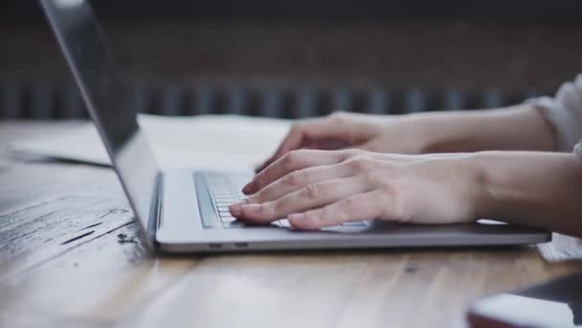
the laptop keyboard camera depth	602 mm
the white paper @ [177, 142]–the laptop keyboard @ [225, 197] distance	274 mm
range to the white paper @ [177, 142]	868 mm
